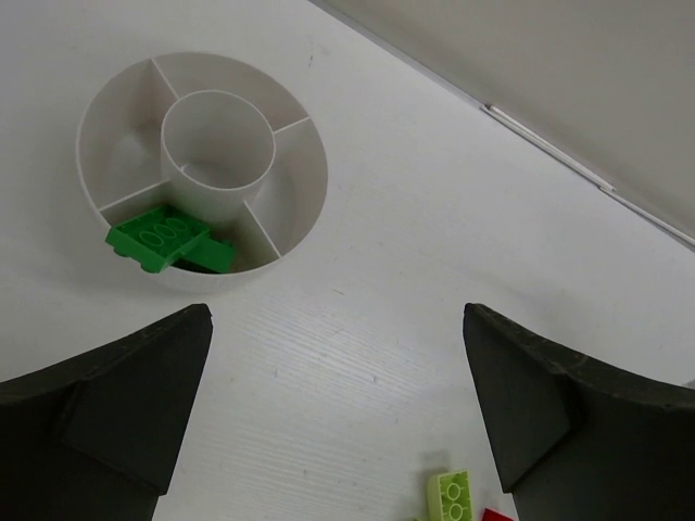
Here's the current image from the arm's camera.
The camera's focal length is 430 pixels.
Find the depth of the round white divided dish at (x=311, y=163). 30.8 cm
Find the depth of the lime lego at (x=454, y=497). 35.4 cm
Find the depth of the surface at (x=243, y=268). 30.1 cm
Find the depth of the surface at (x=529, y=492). 9.7 cm
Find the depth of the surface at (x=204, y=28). 37.8 cm
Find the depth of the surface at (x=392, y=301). 39.4 cm
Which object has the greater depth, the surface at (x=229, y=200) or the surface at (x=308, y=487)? the surface at (x=308, y=487)
